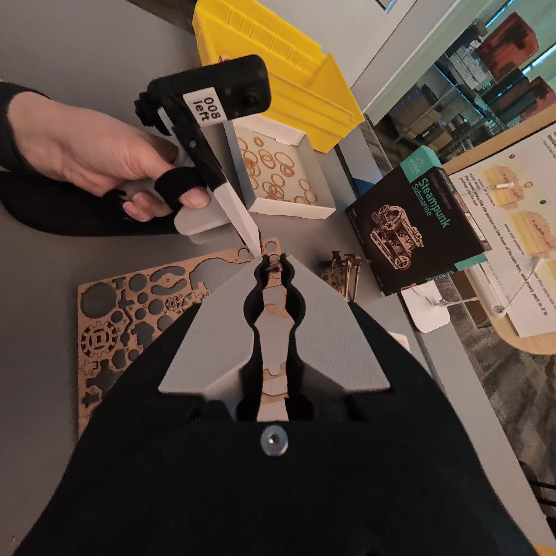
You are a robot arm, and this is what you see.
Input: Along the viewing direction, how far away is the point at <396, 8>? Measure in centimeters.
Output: roughly 236.4 cm
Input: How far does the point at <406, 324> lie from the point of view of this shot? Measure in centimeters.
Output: roughly 46.0 cm
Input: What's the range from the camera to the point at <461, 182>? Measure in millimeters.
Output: roughly 402 mm
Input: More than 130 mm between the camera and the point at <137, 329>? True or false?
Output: true
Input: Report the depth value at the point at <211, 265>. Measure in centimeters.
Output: roughly 29.0 cm
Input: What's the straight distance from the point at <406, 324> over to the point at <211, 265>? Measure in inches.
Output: roughly 15.4 in
